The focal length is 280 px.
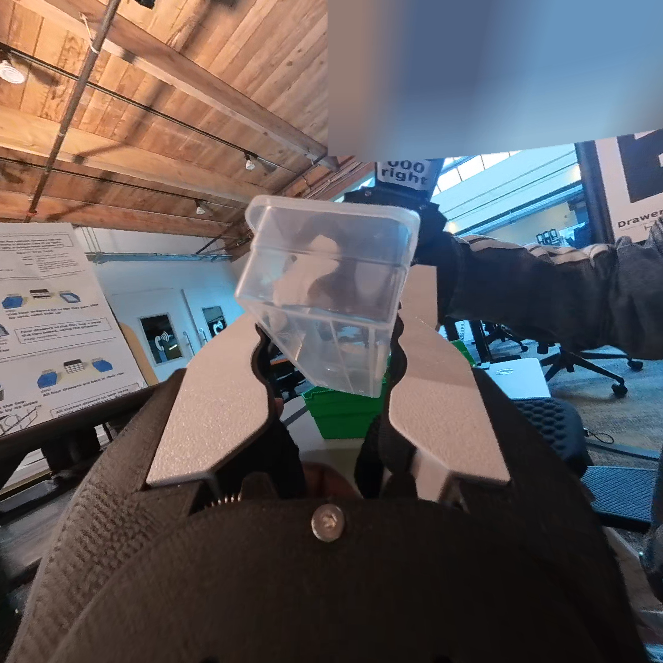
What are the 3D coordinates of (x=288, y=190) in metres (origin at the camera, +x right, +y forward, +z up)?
(-0.760, 4.954, 2.518)

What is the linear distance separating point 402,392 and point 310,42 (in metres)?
3.725

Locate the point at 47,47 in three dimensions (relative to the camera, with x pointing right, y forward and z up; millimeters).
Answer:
(-2062, 2017, 2062)

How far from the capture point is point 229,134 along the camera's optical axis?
3369 mm

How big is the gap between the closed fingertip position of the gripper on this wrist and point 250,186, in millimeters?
5063

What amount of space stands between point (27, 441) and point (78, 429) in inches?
1.21

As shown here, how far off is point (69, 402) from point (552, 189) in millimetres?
5727

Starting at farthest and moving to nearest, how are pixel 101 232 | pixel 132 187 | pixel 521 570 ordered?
1. pixel 101 232
2. pixel 132 187
3. pixel 521 570

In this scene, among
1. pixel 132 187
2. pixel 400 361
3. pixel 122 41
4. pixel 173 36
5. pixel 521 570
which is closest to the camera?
pixel 521 570

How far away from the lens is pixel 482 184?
15.751ft

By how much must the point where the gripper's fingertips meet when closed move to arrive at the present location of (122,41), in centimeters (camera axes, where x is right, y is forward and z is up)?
(-145.8, 179.7, 201.5)

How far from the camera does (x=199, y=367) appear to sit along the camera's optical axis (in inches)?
3.54

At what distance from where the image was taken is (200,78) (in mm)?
2465

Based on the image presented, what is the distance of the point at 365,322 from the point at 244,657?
66mm

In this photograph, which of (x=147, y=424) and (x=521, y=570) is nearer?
(x=521, y=570)

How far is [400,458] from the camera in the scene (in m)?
0.071

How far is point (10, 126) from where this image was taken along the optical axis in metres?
2.293

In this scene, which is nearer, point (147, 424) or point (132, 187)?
point (147, 424)

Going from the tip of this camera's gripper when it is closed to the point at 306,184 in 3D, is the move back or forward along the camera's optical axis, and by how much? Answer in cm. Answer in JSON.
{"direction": "forward", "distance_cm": 465.9}

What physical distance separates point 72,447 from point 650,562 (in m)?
0.566

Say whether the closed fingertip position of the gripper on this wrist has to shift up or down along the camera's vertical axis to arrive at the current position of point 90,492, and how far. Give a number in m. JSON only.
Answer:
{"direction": "down", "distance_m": 0.043}

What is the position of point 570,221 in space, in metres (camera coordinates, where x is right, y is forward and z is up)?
(3.744, 4.355, 1.727)

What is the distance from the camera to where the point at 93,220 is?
3.727m

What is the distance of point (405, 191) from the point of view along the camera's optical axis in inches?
7.78

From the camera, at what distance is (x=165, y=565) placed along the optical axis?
44mm

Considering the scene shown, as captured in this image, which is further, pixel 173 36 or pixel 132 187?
pixel 132 187

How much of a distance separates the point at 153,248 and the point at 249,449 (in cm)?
577.6
